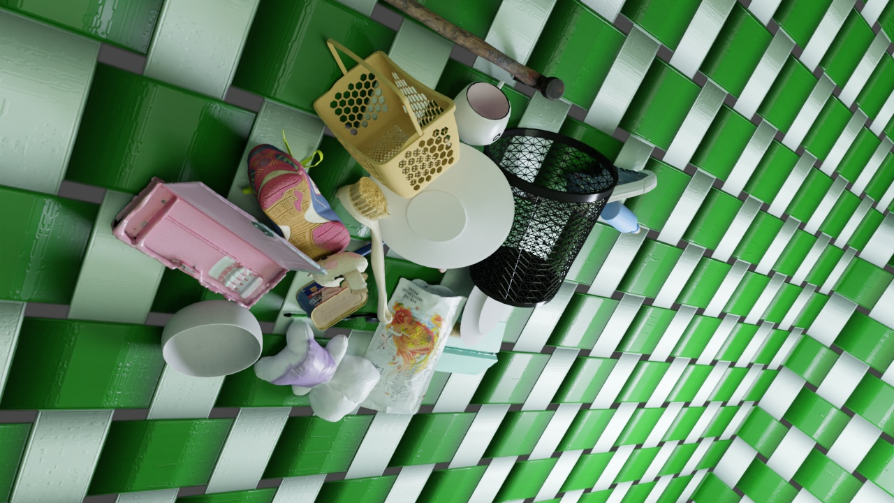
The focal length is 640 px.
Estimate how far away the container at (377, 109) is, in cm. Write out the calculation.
Opposite edges: (326, 45), (458, 137)
Physical size across the view ≈ 20.7 cm
Size in pixels = √((458 - 326)² + (137 - 45)²) = 161 px
Distance from the camera = focal length · physical size / size in pixels = 640 · 20.7 / 161 = 82.3 cm
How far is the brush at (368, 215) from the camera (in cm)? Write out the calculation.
Opposite edges: (345, 186), (391, 321)
Physical size across the view ≈ 22.3 cm
Size in pixels = √((391 - 345)² + (321 - 186)²) = 143 px
Distance from the camera = focal length · physical size / size in pixels = 640 · 22.3 / 143 = 99.8 cm
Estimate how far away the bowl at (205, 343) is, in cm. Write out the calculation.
Opposite edges: (161, 338), (263, 338)
Physical size across the view ≈ 14.5 cm
Size in pixels = 263 - 161 = 102 px
Distance from the camera = focal length · physical size / size in pixels = 640 · 14.5 / 102 = 91.0 cm
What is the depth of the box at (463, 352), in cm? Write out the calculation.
Opposite edges: (435, 370), (505, 323)
Physical size across the view ≈ 16.8 cm
Size in pixels = √((505 - 435)² + (370 - 323)²) = 84 px
Distance from the camera = focal length · physical size / size in pixels = 640 · 16.8 / 84 = 128.0 cm
